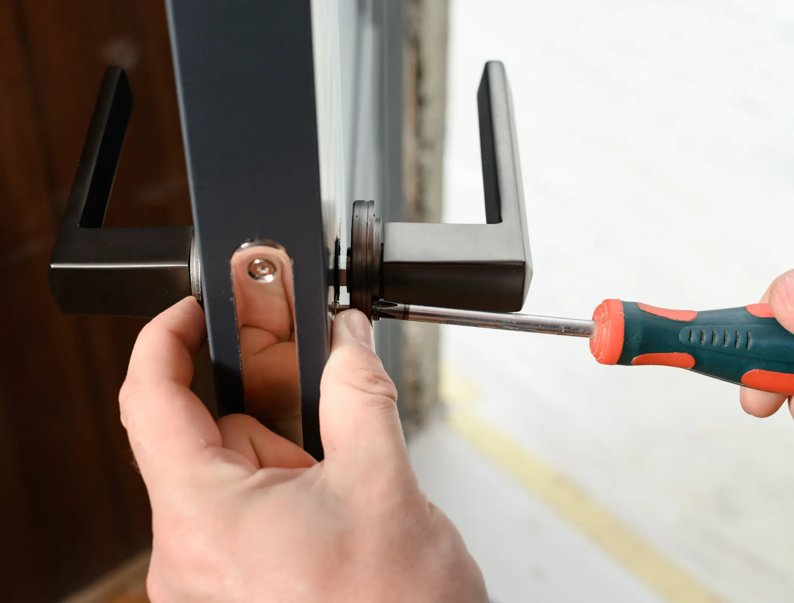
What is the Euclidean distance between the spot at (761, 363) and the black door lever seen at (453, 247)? around 118mm
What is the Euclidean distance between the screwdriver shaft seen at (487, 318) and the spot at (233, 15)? around 127mm
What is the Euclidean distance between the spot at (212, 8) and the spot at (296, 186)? around 43mm
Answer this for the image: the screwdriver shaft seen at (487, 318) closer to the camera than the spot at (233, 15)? no
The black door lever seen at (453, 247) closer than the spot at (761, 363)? yes
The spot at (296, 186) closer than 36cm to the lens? yes
